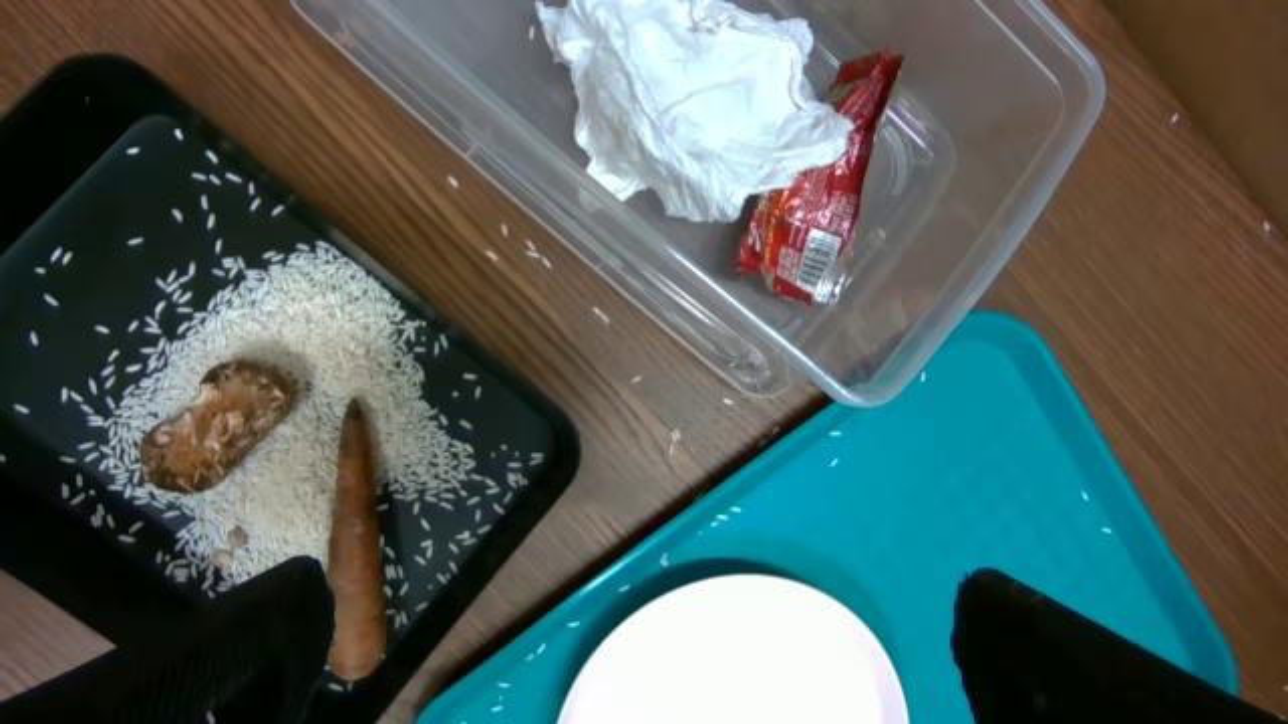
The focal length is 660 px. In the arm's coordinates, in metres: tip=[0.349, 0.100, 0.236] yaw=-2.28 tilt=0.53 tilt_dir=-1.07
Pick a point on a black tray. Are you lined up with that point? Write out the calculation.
Black tray: at (83, 200)
Where the gripper would land: (548, 447)
Gap right in the picture ≈ -0.209 m
Gap up in the picture ≈ 0.113 m
Picture right, in the arm's axes = (cos(yaw), sin(yaw)) = (cos(-2.28), sin(-2.28)) = (-0.651, -0.759)
Picture up, in the arm's axes = (-sin(yaw), cos(yaw)) = (0.759, -0.651)
Move = gap right × picture right + gap up × picture up = -0.209 × (-0.651, -0.759) + 0.113 × (0.759, -0.651) = (0.222, 0.085) m
Target = tip + move = (0.349, 0.100) + (0.222, 0.085) = (0.571, 0.185) m
Distance to move = √(0.222² + 0.085²) = 0.238 m
Lined up (within 0.02 m)? 0.238 ≥ 0.02, so no
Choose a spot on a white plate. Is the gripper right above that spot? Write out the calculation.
White plate: at (745, 652)
Where the gripper would land: (548, 447)
Gap right in the picture ≈ 0.103 m
Gap up in the picture ≈ -0.108 m
Picture right, in the arm's axes = (cos(yaw), sin(yaw)) = (cos(-2.28), sin(-2.28)) = (-0.651, -0.759)
Picture up, in the arm's axes = (-sin(yaw), cos(yaw)) = (0.759, -0.651)
Move = gap right × picture right + gap up × picture up = 0.103 × (-0.651, -0.759) + (-0.108) × (0.759, -0.651) = (-0.149, -0.008) m
Target = tip + move = (0.349, 0.100) + (-0.149, -0.008) = (0.200, 0.092) m
Distance to move = √((-0.149)² + (-0.008)²) = 0.149 m
Lined up (within 0.02 m)? 0.149 ≥ 0.02, so no
